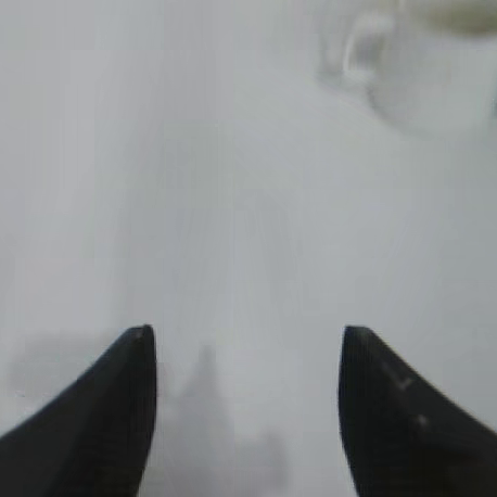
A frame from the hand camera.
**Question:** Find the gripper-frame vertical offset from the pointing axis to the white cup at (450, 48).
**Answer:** up: 5.4 cm

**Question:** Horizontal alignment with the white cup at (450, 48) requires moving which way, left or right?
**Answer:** right

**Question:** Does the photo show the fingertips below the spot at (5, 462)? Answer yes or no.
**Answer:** no

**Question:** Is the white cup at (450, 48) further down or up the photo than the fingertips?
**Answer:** up

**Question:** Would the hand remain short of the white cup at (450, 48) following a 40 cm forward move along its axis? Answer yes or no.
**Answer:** no

